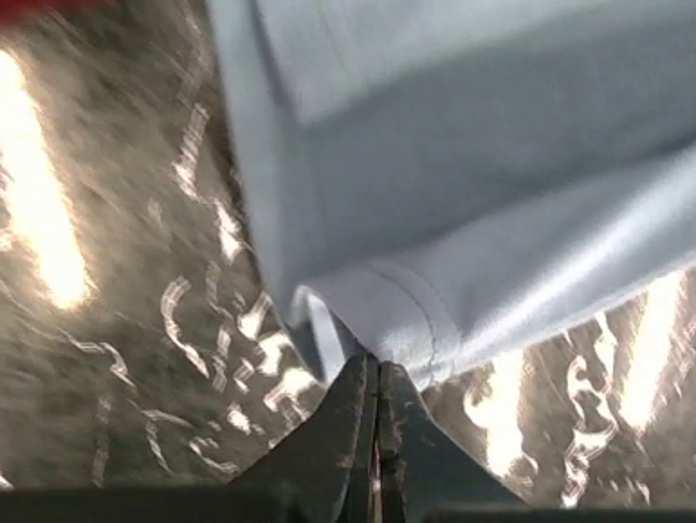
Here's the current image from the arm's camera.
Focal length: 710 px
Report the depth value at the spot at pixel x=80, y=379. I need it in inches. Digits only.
9.3

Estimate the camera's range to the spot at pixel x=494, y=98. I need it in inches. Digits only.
9.0

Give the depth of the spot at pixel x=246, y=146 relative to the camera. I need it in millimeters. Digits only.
211

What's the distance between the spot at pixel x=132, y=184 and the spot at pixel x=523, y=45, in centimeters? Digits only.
12.7

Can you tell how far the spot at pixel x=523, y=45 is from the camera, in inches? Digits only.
8.7

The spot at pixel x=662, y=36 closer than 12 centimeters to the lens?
No.

